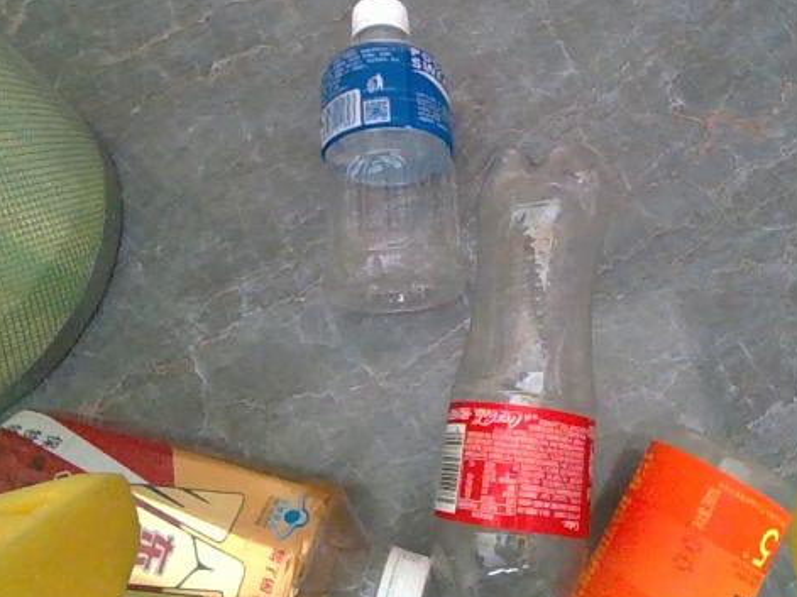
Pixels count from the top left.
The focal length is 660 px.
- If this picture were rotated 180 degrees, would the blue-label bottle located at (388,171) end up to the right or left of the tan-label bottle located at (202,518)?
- Left
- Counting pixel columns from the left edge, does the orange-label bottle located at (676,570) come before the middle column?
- No
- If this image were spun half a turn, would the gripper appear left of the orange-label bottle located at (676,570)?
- No
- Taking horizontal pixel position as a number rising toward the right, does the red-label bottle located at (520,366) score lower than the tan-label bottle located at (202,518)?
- No
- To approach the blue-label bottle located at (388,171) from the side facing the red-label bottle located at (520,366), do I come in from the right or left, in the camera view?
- Right
